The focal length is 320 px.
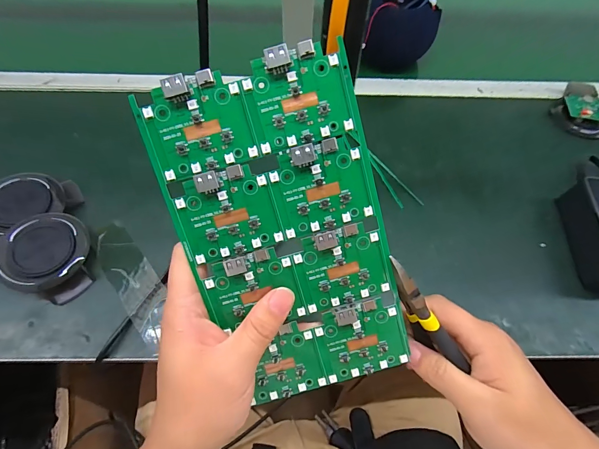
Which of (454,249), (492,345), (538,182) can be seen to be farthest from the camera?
(538,182)

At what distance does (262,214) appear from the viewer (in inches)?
7.84

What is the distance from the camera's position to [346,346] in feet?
0.72

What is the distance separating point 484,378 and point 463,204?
10.28 inches

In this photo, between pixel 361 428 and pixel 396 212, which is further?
pixel 361 428

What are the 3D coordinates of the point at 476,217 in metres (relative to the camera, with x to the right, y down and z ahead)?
(0.226, -0.008, 0.409)

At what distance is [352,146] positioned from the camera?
0.19 metres

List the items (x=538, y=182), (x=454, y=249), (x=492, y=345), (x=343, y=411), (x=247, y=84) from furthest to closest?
(x=343, y=411) → (x=538, y=182) → (x=454, y=249) → (x=492, y=345) → (x=247, y=84)

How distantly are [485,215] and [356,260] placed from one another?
0.28 metres

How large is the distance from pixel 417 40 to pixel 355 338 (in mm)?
520

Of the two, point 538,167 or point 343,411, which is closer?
point 538,167

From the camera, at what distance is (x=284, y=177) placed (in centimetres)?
19.5

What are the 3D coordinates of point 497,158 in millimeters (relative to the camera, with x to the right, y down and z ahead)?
(285, -96, 461)

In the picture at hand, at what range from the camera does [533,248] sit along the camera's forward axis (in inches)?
15.53

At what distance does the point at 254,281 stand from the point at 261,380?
2.79 inches

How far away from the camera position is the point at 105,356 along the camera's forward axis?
31.7 cm

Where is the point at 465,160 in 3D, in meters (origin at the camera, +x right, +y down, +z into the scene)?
(0.237, -0.092, 0.459)

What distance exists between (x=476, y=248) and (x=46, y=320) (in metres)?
0.48

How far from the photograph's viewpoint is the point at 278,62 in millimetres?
176

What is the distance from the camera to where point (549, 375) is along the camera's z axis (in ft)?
2.29

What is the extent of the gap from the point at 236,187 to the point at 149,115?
0.06 metres

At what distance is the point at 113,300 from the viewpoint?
0.35 metres

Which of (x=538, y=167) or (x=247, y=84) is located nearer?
(x=247, y=84)
